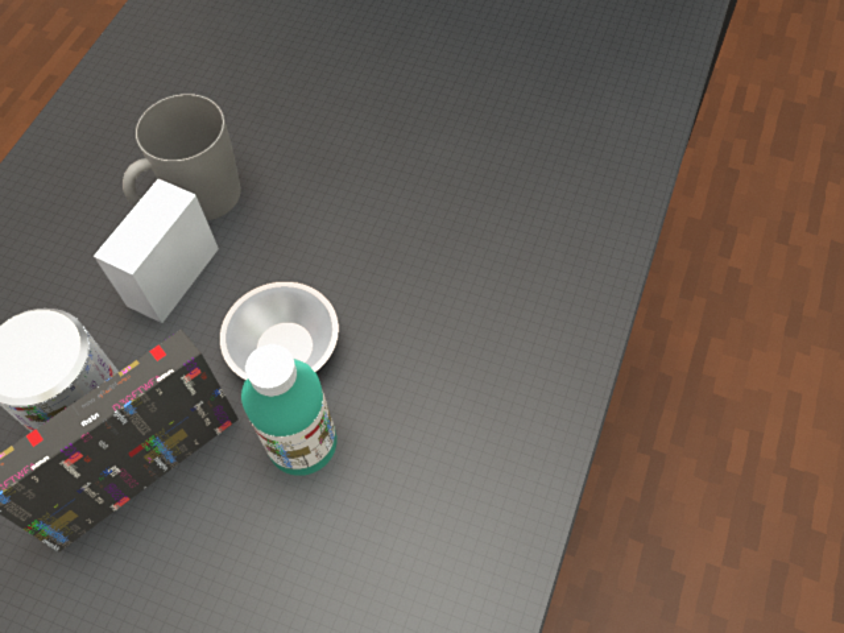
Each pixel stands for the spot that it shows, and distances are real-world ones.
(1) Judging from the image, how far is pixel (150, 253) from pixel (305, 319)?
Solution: around 130 mm
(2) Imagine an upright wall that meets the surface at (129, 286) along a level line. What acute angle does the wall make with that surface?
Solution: around 0°
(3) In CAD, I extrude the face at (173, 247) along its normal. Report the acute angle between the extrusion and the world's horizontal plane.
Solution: around 0°
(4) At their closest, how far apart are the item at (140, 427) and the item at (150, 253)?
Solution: around 89 mm
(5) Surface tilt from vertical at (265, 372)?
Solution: around 90°
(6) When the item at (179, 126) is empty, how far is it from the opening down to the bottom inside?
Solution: around 86 mm
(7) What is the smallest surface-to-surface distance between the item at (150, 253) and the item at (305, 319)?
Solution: around 58 mm
